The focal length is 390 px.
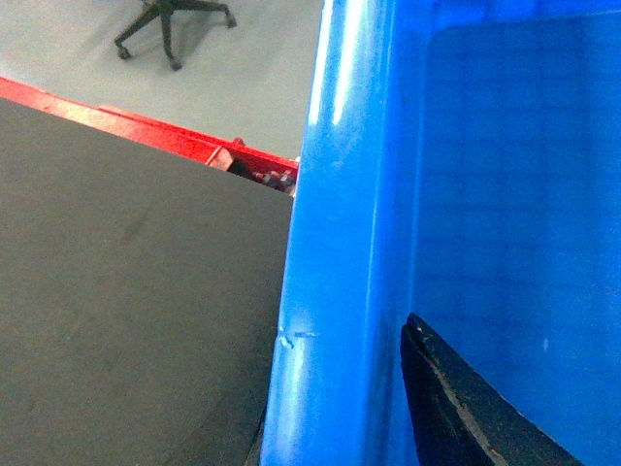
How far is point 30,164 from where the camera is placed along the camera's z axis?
1.484ft

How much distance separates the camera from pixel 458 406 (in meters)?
0.069

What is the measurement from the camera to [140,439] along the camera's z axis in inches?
11.27

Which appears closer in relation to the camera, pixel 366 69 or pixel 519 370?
pixel 366 69

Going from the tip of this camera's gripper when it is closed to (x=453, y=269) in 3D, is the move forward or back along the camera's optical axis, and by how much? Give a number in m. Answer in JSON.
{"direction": "forward", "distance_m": 0.114}

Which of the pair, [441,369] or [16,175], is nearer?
[441,369]

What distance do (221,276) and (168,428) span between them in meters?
0.124

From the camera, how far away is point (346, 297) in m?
0.069

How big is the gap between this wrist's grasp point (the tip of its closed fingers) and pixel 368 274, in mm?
34

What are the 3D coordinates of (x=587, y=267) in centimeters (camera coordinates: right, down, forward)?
(13.4, 1.3, 19.5)

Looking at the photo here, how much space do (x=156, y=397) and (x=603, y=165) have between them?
33.3 cm

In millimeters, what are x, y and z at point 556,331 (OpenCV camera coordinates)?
(116, 44, 191)

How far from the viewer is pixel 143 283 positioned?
352 millimetres

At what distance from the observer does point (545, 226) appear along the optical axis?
0.674 feet

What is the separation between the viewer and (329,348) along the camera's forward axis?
0.068m

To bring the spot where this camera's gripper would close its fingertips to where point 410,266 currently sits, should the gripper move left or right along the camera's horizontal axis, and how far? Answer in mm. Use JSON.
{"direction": "right", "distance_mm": 40}

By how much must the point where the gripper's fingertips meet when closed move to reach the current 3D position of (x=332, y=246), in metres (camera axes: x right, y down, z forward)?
(-0.006, -0.022, -0.031)

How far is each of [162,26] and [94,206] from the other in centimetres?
150.6

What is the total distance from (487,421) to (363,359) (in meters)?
0.023

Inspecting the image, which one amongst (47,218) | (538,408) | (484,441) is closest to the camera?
(484,441)

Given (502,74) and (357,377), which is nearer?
(357,377)

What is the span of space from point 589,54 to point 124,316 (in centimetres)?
38.4

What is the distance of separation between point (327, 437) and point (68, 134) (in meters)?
0.527

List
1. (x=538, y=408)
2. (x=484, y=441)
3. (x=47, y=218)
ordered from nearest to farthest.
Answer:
(x=484, y=441) < (x=538, y=408) < (x=47, y=218)

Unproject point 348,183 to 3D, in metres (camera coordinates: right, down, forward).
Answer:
(0.005, -0.011, 0.071)

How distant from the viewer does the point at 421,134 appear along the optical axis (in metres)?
0.232

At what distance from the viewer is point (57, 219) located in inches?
15.99
